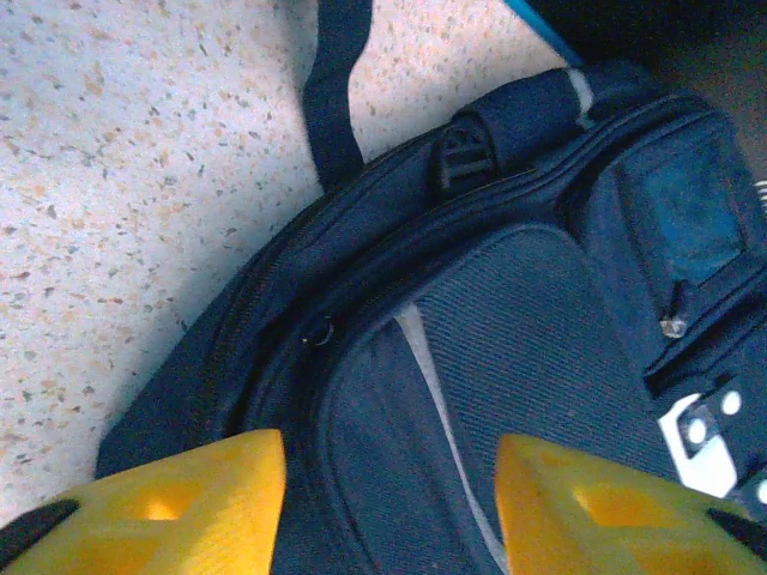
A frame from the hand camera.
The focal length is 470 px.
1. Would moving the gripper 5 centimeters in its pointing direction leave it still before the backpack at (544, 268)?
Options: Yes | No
Yes
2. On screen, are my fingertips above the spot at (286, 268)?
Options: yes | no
no
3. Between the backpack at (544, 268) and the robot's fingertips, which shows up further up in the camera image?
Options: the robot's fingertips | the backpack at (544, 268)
the backpack at (544, 268)
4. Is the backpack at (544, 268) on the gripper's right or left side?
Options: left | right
right
